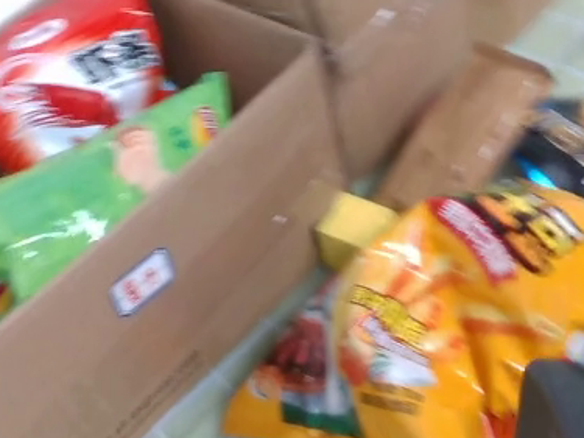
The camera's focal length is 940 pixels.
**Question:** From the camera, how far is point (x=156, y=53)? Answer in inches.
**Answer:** 23.0 in

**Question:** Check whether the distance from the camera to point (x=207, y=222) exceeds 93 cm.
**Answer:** no

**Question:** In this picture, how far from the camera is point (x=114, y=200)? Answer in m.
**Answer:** 0.475 m

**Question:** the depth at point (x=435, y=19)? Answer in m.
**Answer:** 0.628 m

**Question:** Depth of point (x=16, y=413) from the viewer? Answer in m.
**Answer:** 0.456 m

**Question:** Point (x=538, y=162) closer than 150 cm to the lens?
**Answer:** yes

